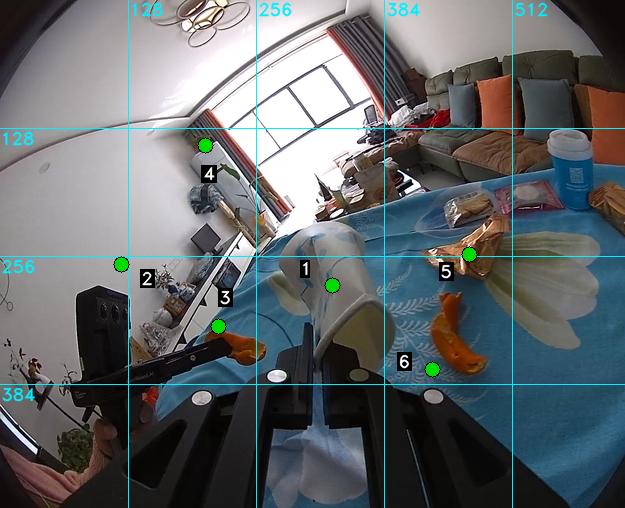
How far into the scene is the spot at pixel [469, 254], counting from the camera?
0.159 metres
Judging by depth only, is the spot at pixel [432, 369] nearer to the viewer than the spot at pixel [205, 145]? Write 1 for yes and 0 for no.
1
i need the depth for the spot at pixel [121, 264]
1.621 metres
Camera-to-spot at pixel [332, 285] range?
0.104 metres
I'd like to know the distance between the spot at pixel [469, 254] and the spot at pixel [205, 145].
3.743 metres
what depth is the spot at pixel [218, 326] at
0.374 metres
